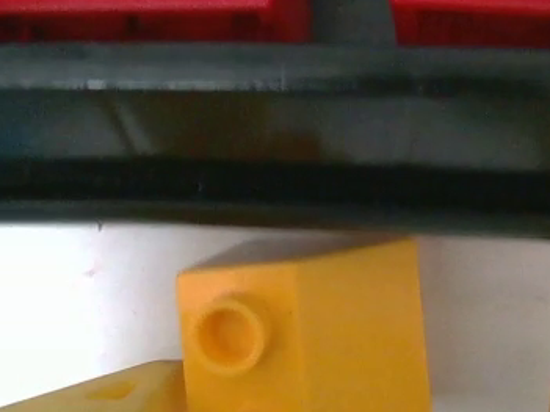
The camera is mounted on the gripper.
1. Gripper fingertips to the orange brick near (309, 370), straight line: at most 5 cm? Yes or no?
yes
2. Moving the containers near (293, 133) toward the orange brick near (309, 370): up or down, as seen in the picture?
down
